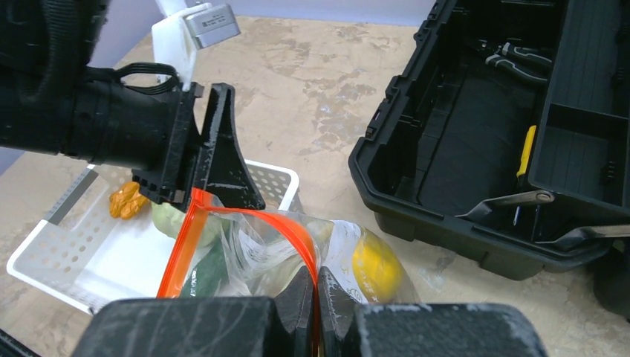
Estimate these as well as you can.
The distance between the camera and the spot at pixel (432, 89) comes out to 458 millimeters.
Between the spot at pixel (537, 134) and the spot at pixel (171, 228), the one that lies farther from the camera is the spot at pixel (171, 228).
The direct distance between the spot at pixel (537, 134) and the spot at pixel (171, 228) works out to 360 millimeters.
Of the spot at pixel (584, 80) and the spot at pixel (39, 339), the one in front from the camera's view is the spot at pixel (584, 80).
